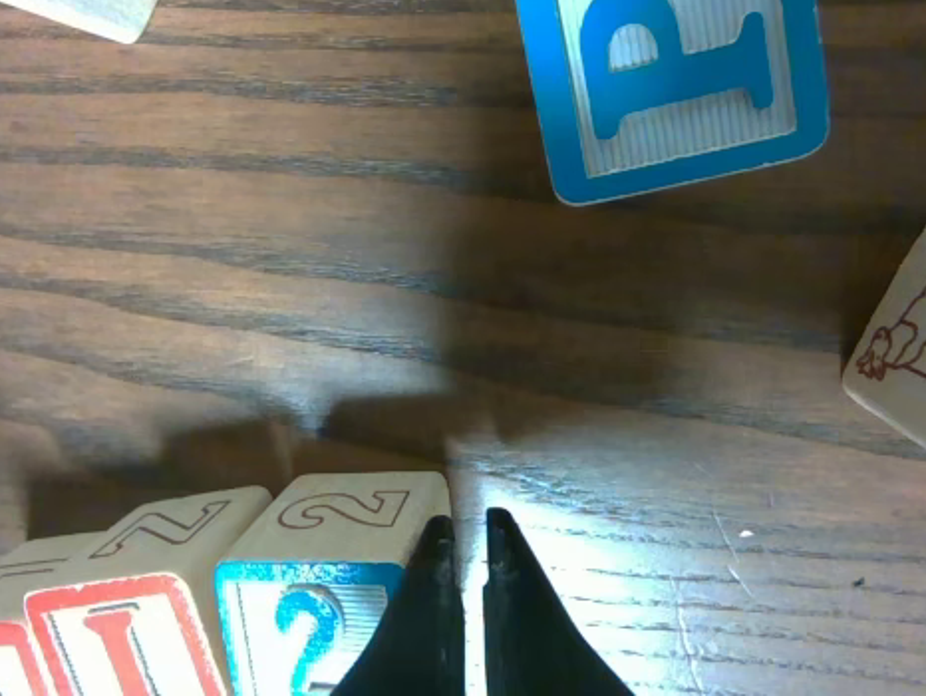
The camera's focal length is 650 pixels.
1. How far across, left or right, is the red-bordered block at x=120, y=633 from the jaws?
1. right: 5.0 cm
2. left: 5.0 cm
2
